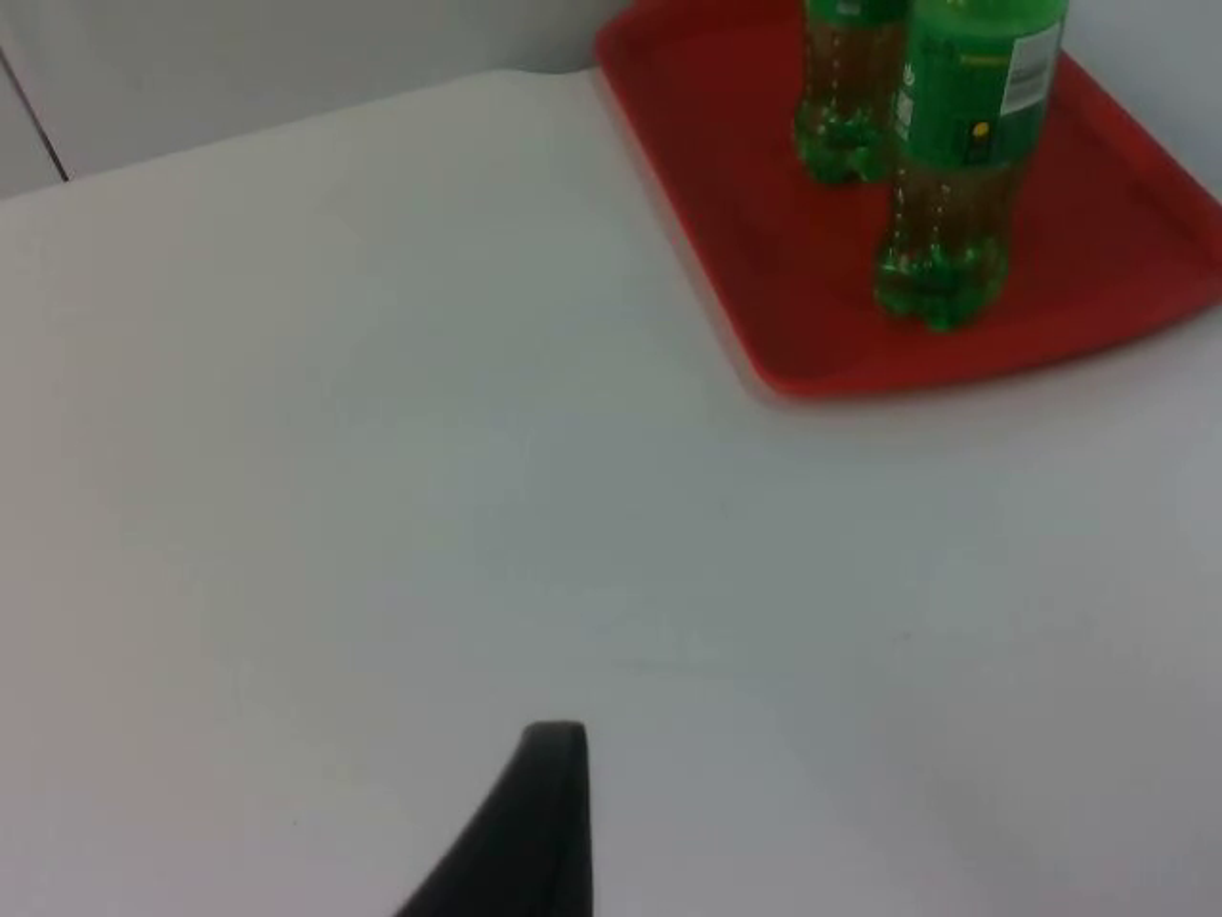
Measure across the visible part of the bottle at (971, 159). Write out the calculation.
Physical size ≈ 5.3 cm
Opposite edges: (899, 147), (1023, 169)
Size in the image = √((1023 - 899)² + (169 - 147)²) = 126 px
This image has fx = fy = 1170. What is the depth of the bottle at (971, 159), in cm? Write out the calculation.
Distance = focal length × physical size / size in the image = 1170 × 5.3 / 126 = 49.2 cm
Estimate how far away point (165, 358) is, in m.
0.596
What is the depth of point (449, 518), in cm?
51.6
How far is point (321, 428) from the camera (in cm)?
55.7
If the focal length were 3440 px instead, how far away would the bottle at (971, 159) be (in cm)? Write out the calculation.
Distance = focal length × physical size / size in the image = 3440 × 5.3 / 126 = 144.7 cm
